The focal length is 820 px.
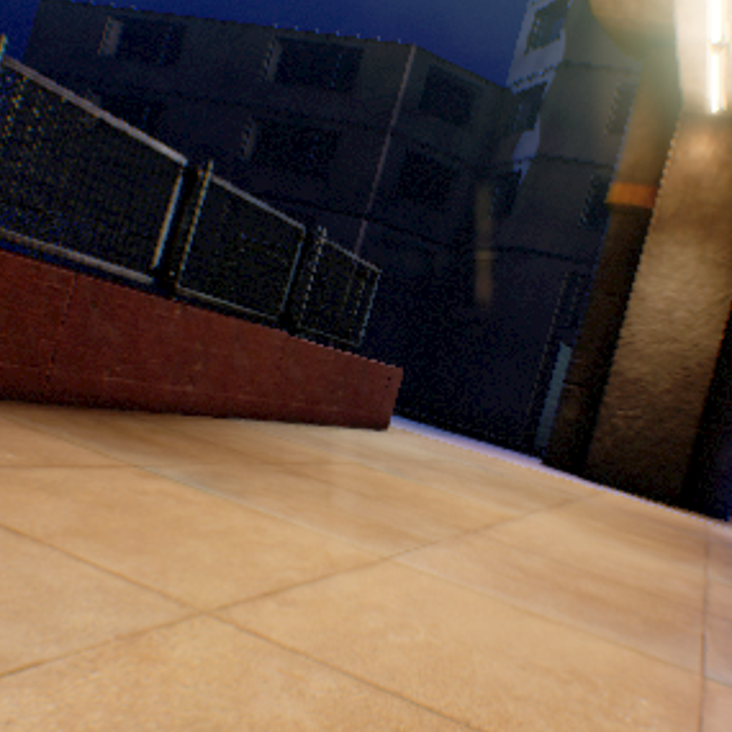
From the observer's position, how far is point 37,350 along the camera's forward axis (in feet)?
18.8

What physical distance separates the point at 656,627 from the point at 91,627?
111 inches

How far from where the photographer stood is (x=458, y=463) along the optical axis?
987cm

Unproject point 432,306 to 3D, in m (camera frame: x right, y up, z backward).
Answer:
(2.45, 2.08, -28.76)

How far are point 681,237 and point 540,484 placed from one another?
520cm

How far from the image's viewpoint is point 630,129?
44.6 feet

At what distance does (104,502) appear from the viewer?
142 inches

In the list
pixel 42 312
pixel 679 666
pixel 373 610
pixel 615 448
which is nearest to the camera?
pixel 373 610

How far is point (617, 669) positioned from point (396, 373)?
8537 mm

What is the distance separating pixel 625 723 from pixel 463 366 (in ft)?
80.6

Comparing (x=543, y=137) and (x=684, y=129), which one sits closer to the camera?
(x=684, y=129)

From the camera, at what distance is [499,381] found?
990 inches

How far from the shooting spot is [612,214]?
44.7 feet

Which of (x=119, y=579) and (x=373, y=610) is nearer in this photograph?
(x=119, y=579)

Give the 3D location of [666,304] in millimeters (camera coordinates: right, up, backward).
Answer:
(4791, 978, -12681)

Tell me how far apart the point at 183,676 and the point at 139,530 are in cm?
130

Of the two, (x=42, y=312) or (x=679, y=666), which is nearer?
(x=679, y=666)

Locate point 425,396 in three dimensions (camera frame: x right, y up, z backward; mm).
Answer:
(2152, -1063, -28460)

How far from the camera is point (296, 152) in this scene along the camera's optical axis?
29.8 m

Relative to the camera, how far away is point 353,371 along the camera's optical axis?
10.3m

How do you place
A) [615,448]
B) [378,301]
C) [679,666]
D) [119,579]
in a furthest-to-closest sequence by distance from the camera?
[378,301] → [615,448] → [679,666] → [119,579]

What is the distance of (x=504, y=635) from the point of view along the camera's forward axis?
3166mm

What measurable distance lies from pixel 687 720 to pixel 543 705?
0.59 metres
